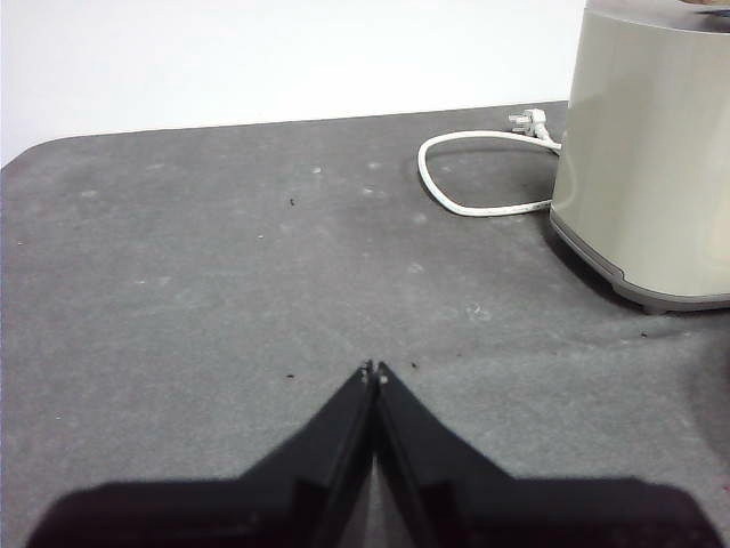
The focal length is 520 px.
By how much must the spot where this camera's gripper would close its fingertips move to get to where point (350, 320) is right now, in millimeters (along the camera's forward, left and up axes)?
(215, 15, -4)

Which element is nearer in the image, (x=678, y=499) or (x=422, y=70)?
(x=678, y=499)

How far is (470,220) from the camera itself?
46.6 cm

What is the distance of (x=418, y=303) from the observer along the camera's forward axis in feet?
1.19

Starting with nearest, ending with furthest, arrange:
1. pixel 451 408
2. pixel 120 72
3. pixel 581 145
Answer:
1. pixel 451 408
2. pixel 581 145
3. pixel 120 72

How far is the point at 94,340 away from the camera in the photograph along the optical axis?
337 millimetres

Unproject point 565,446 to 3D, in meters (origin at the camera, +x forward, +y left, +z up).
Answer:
(0.257, -0.094, -0.085)

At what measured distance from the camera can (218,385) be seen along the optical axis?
30.0 cm

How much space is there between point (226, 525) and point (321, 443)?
3.8cm

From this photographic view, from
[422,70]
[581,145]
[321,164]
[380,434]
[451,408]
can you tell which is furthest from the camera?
[422,70]

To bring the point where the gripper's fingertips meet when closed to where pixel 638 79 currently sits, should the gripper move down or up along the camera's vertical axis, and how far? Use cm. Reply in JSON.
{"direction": "up", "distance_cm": 13.6}

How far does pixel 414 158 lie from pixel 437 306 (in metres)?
0.29

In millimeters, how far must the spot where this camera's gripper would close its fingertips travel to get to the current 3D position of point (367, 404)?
24

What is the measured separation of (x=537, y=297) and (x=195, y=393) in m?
0.23

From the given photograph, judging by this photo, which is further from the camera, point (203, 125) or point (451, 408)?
point (203, 125)

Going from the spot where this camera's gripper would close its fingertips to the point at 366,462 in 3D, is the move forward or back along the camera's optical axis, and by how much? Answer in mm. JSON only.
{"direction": "back", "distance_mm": 20}

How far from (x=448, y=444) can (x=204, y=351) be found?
0.871 ft

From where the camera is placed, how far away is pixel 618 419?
270 millimetres

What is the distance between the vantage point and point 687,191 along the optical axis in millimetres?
288

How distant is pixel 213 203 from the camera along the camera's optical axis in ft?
1.68

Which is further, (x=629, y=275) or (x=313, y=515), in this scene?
(x=629, y=275)

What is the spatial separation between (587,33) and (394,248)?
202 millimetres

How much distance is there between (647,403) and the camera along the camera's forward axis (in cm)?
27.9

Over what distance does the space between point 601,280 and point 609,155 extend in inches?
3.75

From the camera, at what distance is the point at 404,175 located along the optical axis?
0.56m

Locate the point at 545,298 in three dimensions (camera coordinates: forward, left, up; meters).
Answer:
(0.362, -0.120, -0.017)

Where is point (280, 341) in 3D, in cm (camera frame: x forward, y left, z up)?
(33.2, 6.0, -4.3)
